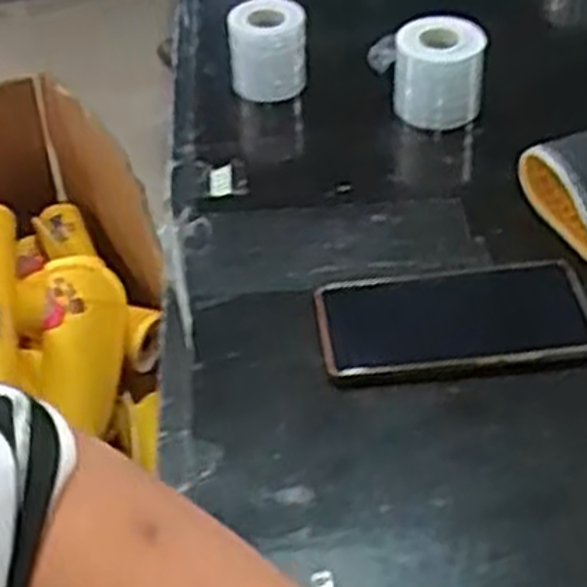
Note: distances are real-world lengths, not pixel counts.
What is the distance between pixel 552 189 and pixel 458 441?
19.9 centimetres

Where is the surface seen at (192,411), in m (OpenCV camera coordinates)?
(-0.060, 0.069, 0.629)

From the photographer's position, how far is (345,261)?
716 mm

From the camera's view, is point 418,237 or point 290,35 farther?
point 290,35

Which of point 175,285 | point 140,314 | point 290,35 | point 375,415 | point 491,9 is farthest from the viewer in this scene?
point 140,314

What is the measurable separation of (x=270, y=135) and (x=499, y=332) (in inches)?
10.40

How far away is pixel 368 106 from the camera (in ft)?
2.758

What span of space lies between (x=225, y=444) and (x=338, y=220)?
209 mm

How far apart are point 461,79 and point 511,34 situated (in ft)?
0.872

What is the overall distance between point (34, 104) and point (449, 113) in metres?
0.693

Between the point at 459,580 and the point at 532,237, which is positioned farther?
the point at 532,237

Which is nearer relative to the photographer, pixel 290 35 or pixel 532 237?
pixel 532 237

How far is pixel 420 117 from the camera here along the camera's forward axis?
81.8cm

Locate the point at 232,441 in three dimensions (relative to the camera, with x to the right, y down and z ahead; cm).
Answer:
(-3.5, 8.3, 60.8)

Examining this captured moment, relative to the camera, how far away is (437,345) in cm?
64.7

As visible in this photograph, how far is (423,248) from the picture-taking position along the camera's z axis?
28.23 inches

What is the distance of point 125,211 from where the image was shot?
142.6cm

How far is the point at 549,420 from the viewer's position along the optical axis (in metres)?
0.622

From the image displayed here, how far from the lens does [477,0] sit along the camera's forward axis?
100.6 cm

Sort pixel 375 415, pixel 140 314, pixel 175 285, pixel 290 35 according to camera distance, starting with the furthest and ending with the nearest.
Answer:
pixel 140 314
pixel 290 35
pixel 175 285
pixel 375 415

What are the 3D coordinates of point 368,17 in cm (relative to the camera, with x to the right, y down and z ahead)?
(7.3, -26.7, 99.6)

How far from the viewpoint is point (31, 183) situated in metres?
1.395

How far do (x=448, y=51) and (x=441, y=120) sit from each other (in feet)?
0.186
